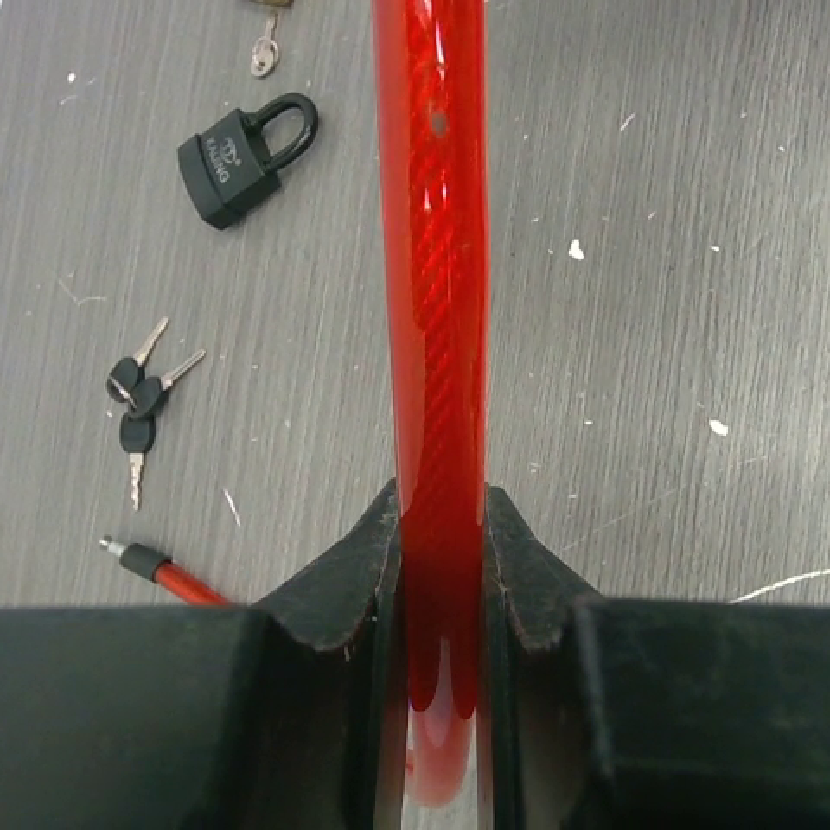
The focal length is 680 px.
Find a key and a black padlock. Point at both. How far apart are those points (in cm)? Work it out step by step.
Key: at (125, 376), depth ≈ 43.7 cm
Black padlock: at (229, 165), depth ≈ 39.1 cm
Difference across the image ≈ 14.5 cm
Depth difference = 43.7 - 39.1 = 4.6 cm
Total distance = √(difference across the image² + depth difference²) = √(14.5² + 4.6²) = 15.2 cm
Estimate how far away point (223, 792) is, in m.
0.03
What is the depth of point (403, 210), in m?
0.08
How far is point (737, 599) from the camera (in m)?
0.28
